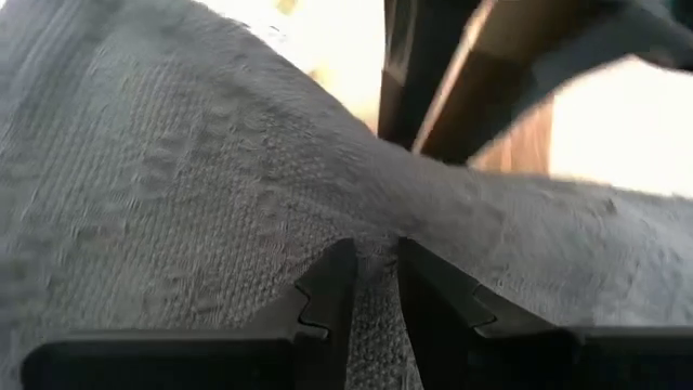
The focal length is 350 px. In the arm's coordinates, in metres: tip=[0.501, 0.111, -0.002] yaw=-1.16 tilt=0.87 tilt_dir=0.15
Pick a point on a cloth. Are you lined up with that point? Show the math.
Cloth: pixel (193, 169)
Going straight down, the gripper lands at: (376, 260)
Error right in the image ≈ -0.060 m
Error up in the image ≈ 0.025 m
Image right, in the arm's axes = (cos(yaw), sin(yaw)) = (cos(-1.16), sin(-1.16)) = (0.399, -0.917)
Image up, in the arm's axes = (-sin(yaw), cos(yaw)) = (0.917, 0.399)
Move = error right * image right + error up * image up = -0.060 * (0.399, -0.917) + 0.025 * (0.917, 0.399) = (-0.001, 0.065) m
Goal = tip + move = (0.501, 0.111) + (-0.001, 0.065) = (0.500, 0.176) m
Distance to move = sqrt((-0.001)^2 + 0.065^2) = 0.065 m
Lined up (within 0.02 m)? 0.065 >= 0.02, so no
